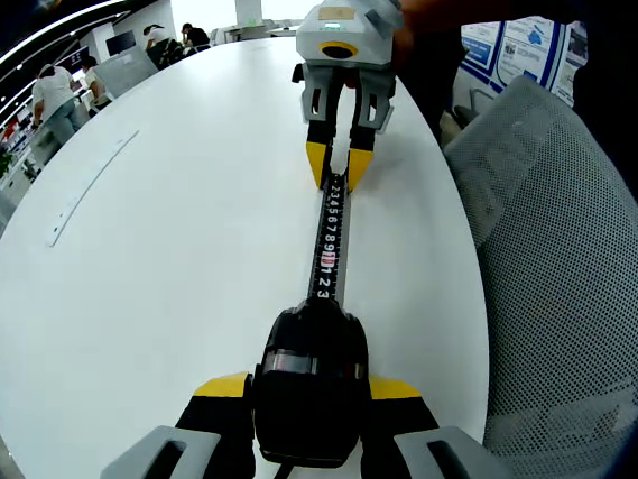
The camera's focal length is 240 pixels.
the tape measure near column 311, row 369 depth (from camera): 7.8 centimetres
the tape measure near column 311, row 369 to the surface at column 496, row 246 dist: 24.3 centimetres
the surface at column 491, row 226 compared to the surface at column 267, row 273, nearer: the surface at column 267, row 273
